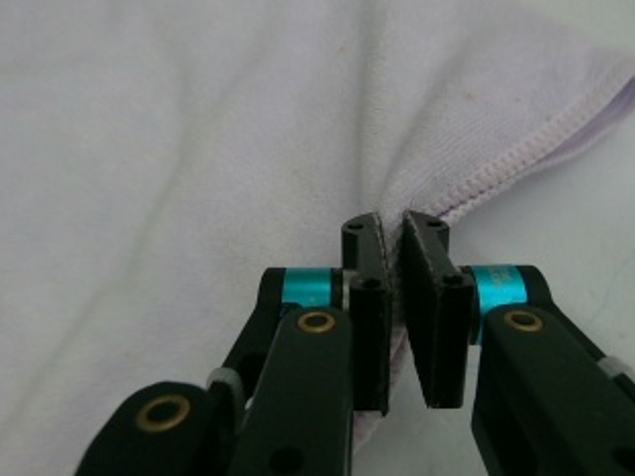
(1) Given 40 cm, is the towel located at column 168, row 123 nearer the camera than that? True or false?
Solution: true
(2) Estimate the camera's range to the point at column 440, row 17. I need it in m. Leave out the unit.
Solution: 0.162
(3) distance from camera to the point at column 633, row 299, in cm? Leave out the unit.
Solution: 11.4
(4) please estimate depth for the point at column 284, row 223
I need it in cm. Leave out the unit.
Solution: 15.3
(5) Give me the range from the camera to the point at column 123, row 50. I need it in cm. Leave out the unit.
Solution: 21.8
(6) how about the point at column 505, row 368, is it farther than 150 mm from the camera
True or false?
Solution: false
